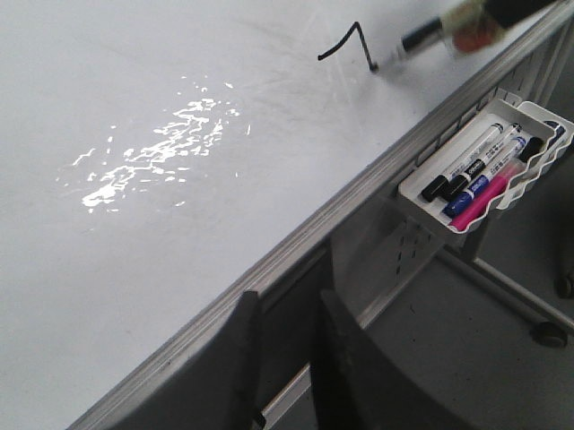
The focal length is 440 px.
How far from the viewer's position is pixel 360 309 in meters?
0.659

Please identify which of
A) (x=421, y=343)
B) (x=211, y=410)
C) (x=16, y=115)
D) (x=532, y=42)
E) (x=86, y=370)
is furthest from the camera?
(x=421, y=343)

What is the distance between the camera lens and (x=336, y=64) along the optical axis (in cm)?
31.5

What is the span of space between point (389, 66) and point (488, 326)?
94.6cm

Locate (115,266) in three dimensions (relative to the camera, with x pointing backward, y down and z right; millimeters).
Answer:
(-251, 39, -97)

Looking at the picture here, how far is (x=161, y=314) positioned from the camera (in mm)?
265

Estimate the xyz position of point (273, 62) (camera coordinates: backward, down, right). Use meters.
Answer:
(-0.293, -0.089, -0.009)

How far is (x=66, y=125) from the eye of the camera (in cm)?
23.6

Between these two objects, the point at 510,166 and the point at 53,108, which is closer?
the point at 53,108

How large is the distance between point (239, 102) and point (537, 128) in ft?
1.344

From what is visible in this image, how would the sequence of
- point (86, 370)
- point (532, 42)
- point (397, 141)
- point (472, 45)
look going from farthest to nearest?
point (532, 42)
point (397, 141)
point (472, 45)
point (86, 370)

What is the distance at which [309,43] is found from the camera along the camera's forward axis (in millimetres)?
304

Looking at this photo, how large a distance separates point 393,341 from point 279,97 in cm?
93.3

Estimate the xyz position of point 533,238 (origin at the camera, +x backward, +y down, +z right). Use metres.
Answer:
(-1.199, 0.112, 0.659)

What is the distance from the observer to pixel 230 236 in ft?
0.931

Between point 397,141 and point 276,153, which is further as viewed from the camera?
point 397,141

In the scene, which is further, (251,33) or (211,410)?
(251,33)

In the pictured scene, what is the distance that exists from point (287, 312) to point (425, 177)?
0.217 meters

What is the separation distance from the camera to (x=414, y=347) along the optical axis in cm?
107.2

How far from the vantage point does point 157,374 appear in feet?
0.864

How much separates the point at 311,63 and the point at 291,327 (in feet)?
0.993

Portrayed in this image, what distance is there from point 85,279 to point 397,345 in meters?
0.970

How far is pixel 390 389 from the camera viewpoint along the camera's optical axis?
0.071 metres
